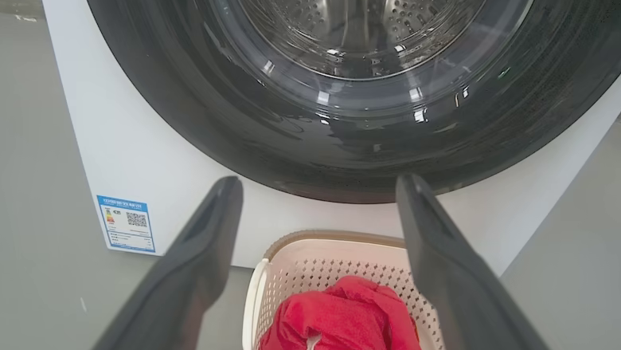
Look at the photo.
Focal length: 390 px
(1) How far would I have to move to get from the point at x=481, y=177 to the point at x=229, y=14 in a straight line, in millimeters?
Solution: roughly 319 mm
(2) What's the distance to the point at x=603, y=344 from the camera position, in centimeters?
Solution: 63.7 cm, roughly.
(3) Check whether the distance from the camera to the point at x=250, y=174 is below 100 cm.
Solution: yes
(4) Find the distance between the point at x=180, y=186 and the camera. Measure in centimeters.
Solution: Looks like 51.7 cm.
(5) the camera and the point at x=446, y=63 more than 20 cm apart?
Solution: yes
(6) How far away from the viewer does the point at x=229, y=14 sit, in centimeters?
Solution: The camera is 38.4 cm from the point at x=229, y=14.
